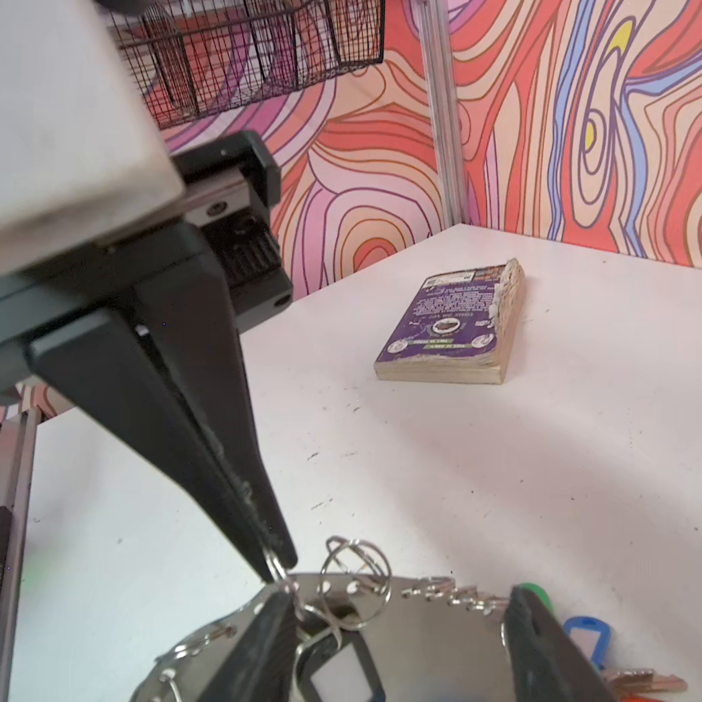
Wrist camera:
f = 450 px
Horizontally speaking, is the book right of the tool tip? Yes.
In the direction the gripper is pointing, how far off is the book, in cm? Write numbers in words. Thirty-five centimetres.
